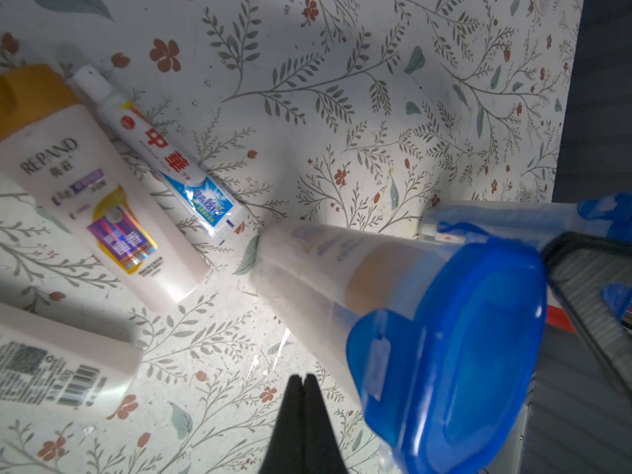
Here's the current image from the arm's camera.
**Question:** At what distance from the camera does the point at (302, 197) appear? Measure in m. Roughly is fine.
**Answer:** ~0.21 meters

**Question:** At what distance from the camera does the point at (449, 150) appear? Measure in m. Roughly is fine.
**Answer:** ~0.31 meters

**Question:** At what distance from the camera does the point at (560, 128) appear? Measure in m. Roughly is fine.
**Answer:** ~0.47 meters

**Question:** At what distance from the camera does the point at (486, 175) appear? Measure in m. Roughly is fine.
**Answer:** ~0.36 meters

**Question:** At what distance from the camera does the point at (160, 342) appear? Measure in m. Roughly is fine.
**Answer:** ~0.17 meters

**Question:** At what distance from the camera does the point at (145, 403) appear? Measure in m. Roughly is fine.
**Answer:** ~0.17 meters

